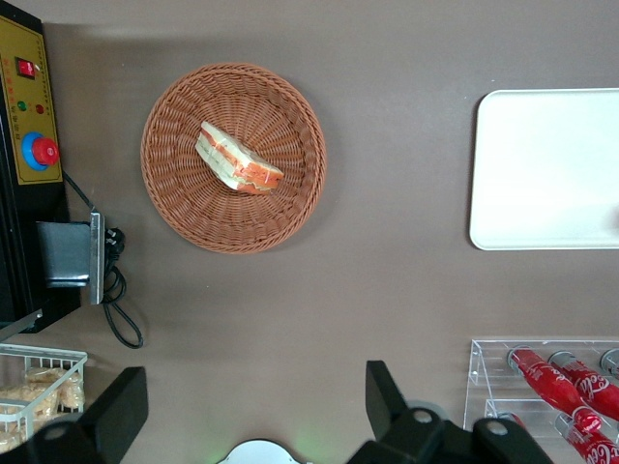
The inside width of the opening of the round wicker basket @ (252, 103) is 27.0 cm.
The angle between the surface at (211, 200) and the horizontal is 12°.
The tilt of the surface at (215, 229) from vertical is 48°.
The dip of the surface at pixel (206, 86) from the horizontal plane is 57°.
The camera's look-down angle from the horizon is 79°.
